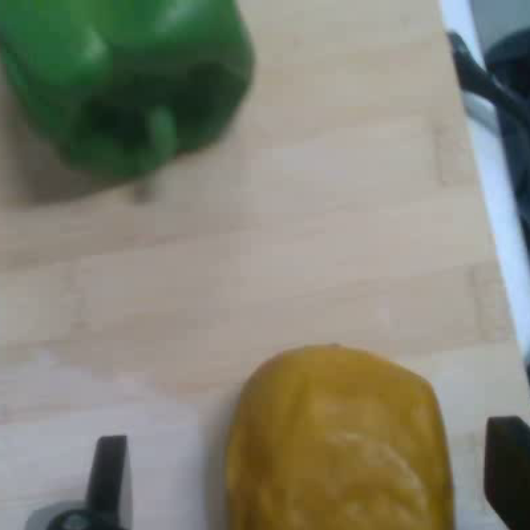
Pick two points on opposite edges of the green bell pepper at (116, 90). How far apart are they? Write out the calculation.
Actual span ≈ 6.8 cm
Edges: (12, 90), (247, 90)
Span in pixels = 247 - 12 = 235 px
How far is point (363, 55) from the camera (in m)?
0.253
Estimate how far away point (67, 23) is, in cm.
20.1
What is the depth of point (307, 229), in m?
0.249
